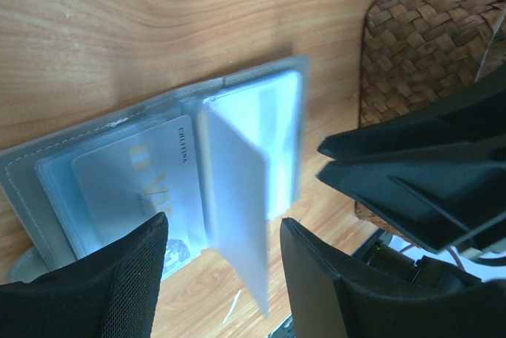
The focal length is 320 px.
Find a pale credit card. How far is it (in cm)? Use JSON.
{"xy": [136, 175], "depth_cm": 13.7}
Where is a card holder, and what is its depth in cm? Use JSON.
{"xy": [191, 155], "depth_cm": 15.4}
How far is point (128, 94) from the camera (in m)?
0.13
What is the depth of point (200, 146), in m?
0.15
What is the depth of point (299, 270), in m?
0.11
